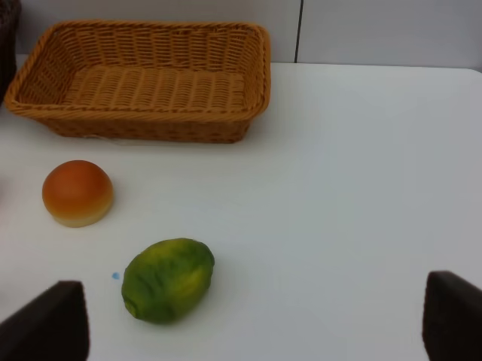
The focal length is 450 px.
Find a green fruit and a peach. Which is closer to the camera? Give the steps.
Green fruit: pixel (168, 279), depth ≈ 36.2 cm
Peach: pixel (77, 192), depth ≈ 44.9 cm
Compare the depths: 36.2 < 44.9
Closer: green fruit
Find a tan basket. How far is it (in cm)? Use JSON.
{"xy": [256, 75], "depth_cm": 58.3}
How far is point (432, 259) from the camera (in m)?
0.44
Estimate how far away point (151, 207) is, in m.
0.49
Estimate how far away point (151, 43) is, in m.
0.64
